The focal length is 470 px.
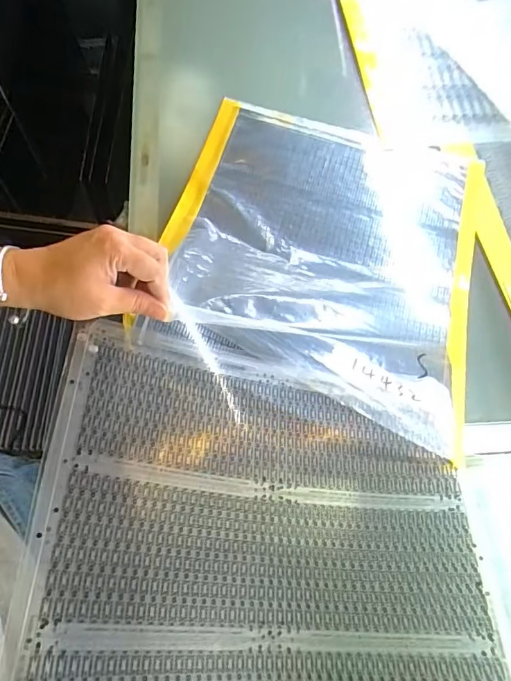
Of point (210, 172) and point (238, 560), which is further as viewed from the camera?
point (210, 172)

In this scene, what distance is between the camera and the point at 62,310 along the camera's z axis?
372mm

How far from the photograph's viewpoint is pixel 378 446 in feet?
1.429

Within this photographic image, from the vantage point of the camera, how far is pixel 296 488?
399 mm

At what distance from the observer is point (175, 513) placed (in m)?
0.349

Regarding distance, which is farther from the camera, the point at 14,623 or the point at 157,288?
the point at 157,288

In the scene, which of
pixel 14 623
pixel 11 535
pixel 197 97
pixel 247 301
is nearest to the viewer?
pixel 14 623

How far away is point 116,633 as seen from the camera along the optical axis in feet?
0.963

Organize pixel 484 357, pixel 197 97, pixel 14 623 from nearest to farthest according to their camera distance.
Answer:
pixel 14 623 < pixel 484 357 < pixel 197 97

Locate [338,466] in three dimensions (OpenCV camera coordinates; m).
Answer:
(0.074, 0.112, 0.419)

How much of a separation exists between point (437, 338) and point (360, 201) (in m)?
0.215

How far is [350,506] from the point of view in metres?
0.403

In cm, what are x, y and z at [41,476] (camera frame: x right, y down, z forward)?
(-14.1, 9.0, 31.2)

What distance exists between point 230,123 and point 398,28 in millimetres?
341

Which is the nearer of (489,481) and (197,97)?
(489,481)

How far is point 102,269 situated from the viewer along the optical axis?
1.199 ft

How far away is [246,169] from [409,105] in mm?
277

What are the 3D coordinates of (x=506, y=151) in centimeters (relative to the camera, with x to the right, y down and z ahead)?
(36.3, -27.4, 67.9)

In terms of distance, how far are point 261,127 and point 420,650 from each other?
63.1 centimetres

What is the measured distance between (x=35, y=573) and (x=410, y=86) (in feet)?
2.544

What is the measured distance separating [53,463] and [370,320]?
0.352 metres

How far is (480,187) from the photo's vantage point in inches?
25.39

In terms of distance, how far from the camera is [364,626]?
1.174 ft
